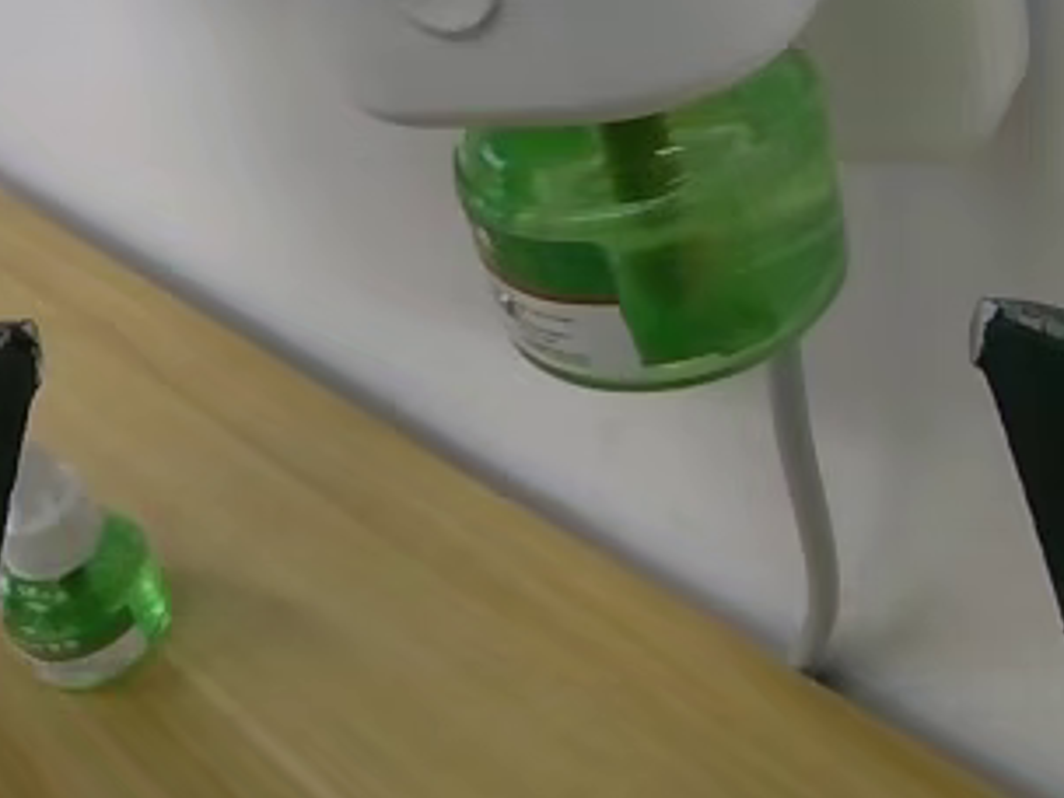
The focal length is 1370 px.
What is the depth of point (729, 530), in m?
0.40
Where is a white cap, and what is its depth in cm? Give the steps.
Location: (57, 523)
Edges: (41, 579), (69, 467)
Apparent size = √((69 - 41)² + (579 - 467)²) = 115 px
True size ≈ 3.3 cm
Depth = focal length · true size / apparent size = 1370 · 3.3 / 115 = 39.3 cm
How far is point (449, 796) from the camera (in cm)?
35.0
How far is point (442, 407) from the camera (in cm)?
48.2
